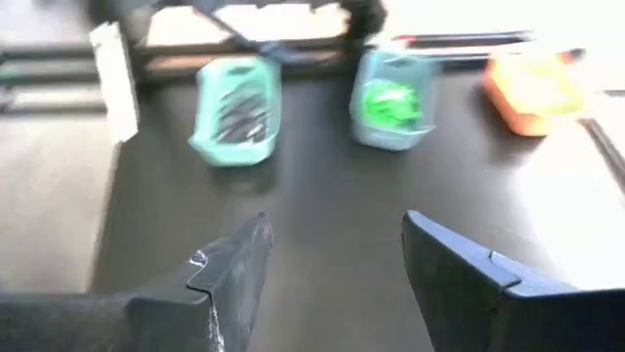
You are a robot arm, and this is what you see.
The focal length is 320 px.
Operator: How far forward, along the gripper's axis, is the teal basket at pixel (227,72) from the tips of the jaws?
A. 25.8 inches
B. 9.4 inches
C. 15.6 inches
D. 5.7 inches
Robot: C
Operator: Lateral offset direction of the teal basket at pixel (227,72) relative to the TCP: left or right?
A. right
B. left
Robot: B
